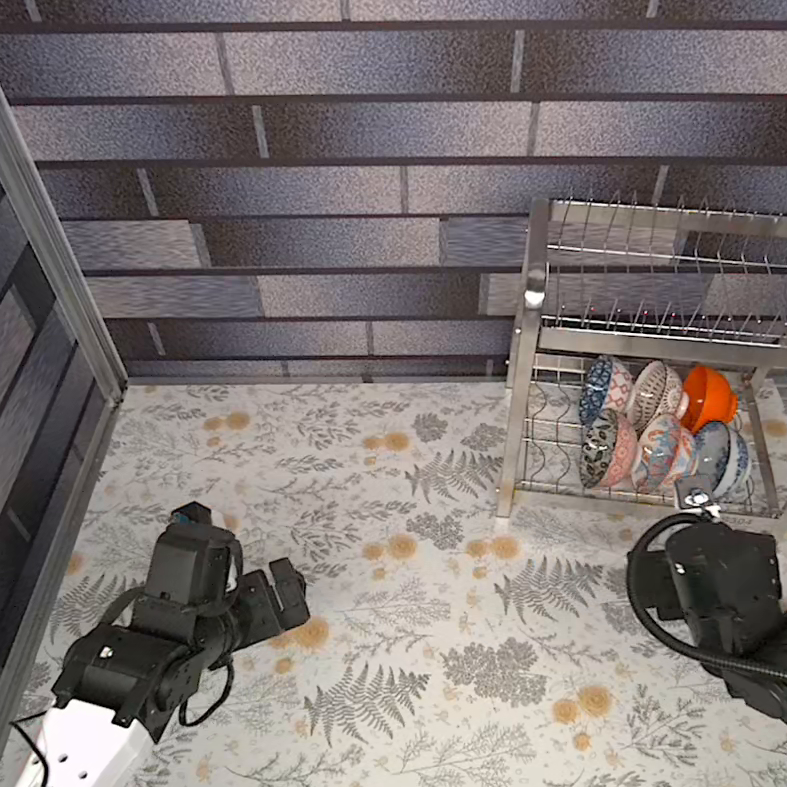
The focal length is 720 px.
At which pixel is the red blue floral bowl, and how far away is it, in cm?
(663, 458), 107.9 cm
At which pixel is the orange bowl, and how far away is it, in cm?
(709, 397), 106.2 cm
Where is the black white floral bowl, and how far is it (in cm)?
(596, 438), 109.4 cm
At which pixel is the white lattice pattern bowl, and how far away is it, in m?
(648, 389), 1.158 m
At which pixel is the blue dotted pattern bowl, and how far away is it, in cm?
(599, 377), 116.1 cm
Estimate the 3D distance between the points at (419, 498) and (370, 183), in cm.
45.4
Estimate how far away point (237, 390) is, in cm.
122.9
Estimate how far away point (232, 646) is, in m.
0.659
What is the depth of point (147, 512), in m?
1.072
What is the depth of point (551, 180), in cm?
100.5
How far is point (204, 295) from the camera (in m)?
1.139
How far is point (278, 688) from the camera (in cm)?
90.1
